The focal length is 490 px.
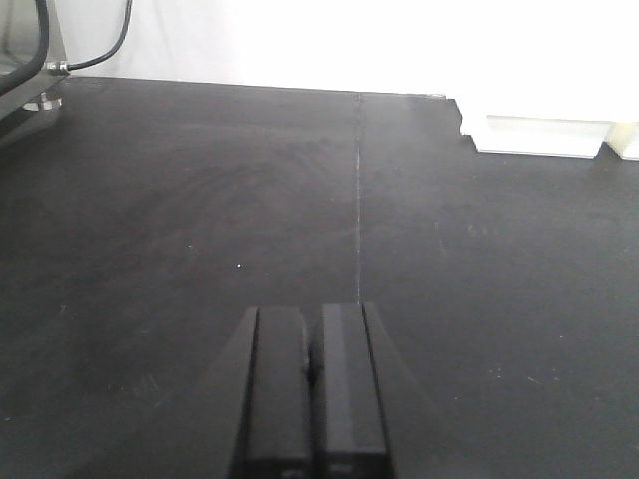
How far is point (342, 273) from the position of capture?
38.0 cm

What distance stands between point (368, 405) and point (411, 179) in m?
0.444

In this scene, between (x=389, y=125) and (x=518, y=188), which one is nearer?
(x=518, y=188)

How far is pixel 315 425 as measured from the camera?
0.082 m

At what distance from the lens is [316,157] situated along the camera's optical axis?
545mm

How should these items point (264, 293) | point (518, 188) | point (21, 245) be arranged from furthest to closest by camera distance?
point (518, 188), point (21, 245), point (264, 293)

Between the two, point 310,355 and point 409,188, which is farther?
point 409,188

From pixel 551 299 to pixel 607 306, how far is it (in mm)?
38

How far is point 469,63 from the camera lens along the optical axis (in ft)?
2.344

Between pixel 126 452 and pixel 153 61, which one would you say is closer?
pixel 126 452

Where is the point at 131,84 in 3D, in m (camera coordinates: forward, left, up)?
(0.725, 0.278, 0.230)

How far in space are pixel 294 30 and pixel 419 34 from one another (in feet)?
0.586

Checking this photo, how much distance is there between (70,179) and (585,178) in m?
0.524

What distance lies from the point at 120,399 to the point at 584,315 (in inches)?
12.03

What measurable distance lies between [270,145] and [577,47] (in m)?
0.461

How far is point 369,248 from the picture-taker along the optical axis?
1.338 ft

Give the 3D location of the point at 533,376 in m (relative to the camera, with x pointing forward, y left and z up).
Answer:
(0.308, -0.128, -0.082)

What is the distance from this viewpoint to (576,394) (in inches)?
11.76

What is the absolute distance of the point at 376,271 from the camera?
38.4 centimetres

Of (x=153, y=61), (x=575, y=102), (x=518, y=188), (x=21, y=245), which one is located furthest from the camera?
(x=153, y=61)

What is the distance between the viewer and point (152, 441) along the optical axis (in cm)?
6.8

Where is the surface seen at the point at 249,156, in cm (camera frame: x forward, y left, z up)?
(54.2, 7.7, 9.1)

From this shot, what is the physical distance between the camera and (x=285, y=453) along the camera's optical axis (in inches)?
2.91
